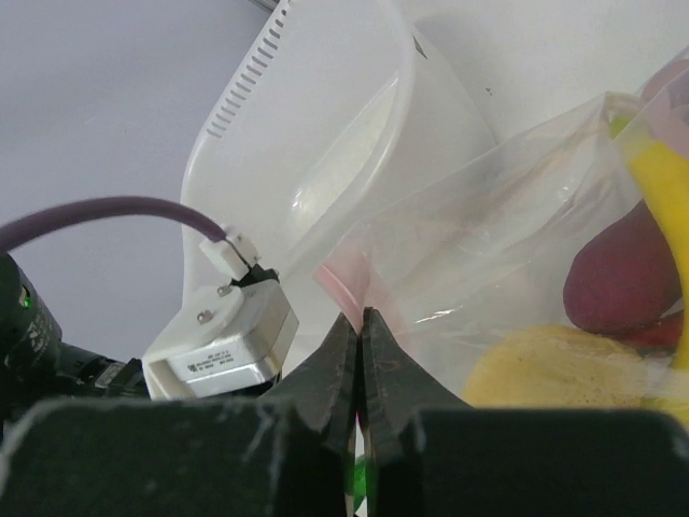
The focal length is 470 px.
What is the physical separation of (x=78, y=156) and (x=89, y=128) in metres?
0.046

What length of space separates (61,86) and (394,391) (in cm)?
78.6

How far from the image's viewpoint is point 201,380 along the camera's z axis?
19.7cm

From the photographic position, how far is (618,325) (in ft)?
0.700

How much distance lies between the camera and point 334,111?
1.653ft

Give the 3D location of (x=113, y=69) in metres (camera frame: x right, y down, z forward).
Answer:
(-0.352, -0.289, 0.723)

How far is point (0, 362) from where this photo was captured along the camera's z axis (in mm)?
201

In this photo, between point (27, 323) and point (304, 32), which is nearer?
point (27, 323)

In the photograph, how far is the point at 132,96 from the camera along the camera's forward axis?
2.422ft

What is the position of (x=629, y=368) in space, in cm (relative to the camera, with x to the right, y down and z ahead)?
(13.1, 5.1, 20.6)

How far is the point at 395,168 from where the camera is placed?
11.62 inches

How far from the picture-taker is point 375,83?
1.599 ft

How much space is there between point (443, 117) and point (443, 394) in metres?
0.270

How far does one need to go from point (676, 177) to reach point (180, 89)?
29.87 inches

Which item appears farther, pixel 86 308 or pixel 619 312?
pixel 86 308

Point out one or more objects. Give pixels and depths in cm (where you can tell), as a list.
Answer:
- pink-red zipper [342, 282]: 13.7 cm
- round yellow fruit [553, 367]: 21.8 cm
- white translucent tub [339, 140]: 52.7 cm
- zip-top bag [509, 237]
- red chili [660, 334]: 20.2 cm

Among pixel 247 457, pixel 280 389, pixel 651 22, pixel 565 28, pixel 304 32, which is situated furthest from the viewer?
pixel 304 32

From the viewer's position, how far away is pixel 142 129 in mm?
747
